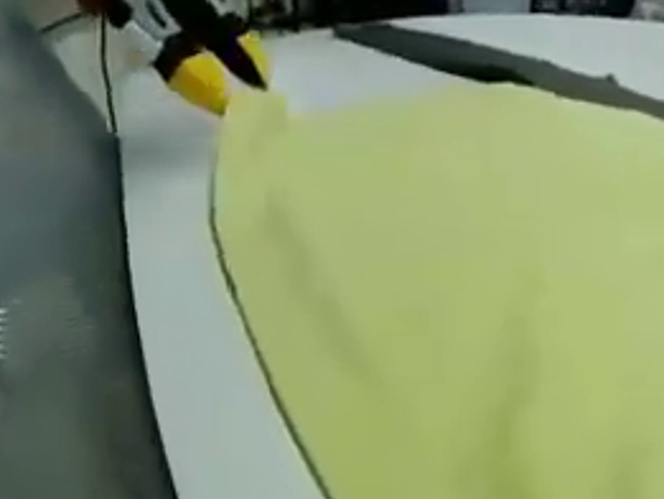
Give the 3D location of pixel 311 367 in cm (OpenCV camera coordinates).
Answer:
(-0.8, 4.4, 20.0)

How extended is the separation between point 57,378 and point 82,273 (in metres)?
0.081

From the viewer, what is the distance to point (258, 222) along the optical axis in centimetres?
28.9

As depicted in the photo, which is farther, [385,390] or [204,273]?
[204,273]

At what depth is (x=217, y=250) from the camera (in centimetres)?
27.8

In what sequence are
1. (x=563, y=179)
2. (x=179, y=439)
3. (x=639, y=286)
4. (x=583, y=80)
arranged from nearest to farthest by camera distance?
(x=179, y=439) < (x=639, y=286) < (x=563, y=179) < (x=583, y=80)

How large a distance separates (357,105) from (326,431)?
30.4 cm

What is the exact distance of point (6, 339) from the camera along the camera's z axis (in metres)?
0.157

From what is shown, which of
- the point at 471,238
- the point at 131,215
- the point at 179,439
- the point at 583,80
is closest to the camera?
the point at 179,439

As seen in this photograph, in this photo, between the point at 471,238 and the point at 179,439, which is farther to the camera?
the point at 471,238

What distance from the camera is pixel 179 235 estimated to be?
0.970 ft

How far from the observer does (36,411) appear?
0.146 meters

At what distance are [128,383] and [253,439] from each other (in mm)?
65

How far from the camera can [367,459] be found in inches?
6.43

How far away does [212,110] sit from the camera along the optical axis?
349 mm

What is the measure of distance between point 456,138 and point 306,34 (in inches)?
16.02

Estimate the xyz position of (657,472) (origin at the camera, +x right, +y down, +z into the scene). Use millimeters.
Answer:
(104, 70, 139)

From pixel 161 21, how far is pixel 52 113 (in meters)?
0.096

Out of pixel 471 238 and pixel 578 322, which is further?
pixel 471 238

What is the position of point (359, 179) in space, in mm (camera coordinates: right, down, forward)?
(15, -40, 310)

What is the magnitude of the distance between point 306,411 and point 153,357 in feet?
0.256

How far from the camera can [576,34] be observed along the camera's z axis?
664 mm

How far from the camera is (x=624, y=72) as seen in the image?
1.680ft
